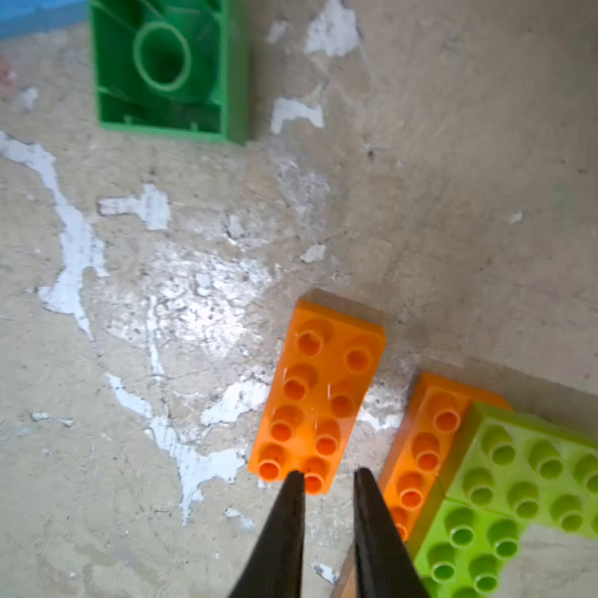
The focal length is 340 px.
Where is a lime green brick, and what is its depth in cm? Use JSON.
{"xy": [522, 468], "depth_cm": 10.9}
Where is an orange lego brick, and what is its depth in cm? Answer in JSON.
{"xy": [333, 350], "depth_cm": 10.6}
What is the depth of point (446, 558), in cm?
11.6
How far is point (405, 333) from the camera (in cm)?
11.8
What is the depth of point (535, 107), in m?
0.097
